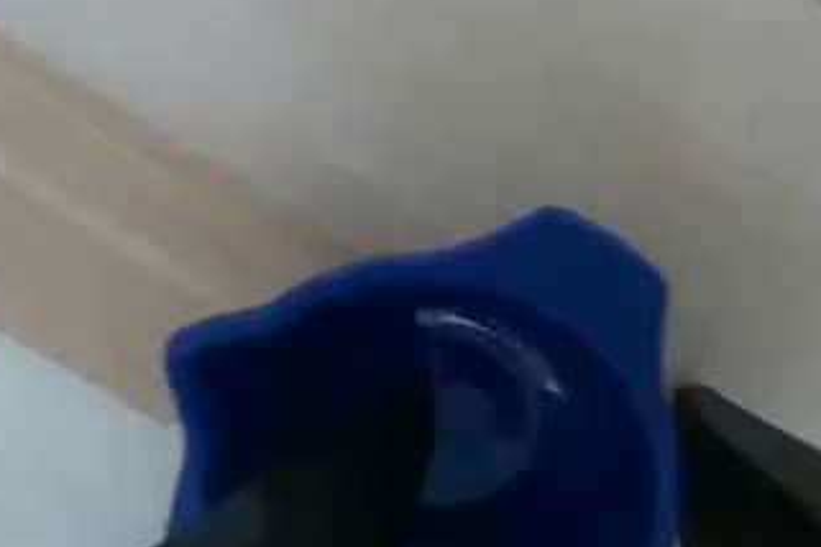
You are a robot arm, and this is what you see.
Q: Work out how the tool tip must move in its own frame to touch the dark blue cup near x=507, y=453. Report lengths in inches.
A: left: 0.2 / down: 0.2 / back: 0.0
